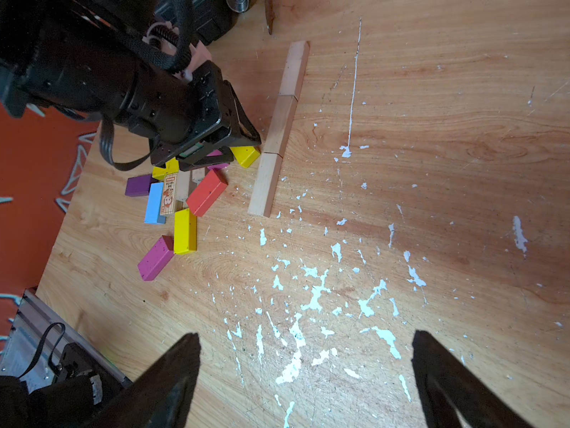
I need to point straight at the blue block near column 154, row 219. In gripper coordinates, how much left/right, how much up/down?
24.0 centimetres left, 9.1 centimetres down.
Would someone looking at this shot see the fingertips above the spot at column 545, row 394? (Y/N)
Y.
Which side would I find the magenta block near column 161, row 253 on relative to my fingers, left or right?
Left.
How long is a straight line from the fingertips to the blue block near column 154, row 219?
36.5 centimetres.
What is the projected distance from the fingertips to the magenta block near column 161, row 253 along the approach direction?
21.8 centimetres.
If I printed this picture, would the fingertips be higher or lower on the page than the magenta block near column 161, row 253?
Lower.
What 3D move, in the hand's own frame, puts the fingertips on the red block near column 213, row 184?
13.4 centimetres left, 3.3 centimetres down, 24.9 centimetres forward.
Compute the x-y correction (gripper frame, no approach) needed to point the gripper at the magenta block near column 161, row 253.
21.3 centimetres left, 12.0 centimetres down.
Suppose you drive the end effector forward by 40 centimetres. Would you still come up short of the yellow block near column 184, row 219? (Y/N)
N.
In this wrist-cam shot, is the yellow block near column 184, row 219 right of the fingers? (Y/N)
N.
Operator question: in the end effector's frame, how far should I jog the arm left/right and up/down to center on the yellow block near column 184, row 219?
17.8 centimetres left, 7.8 centimetres down.
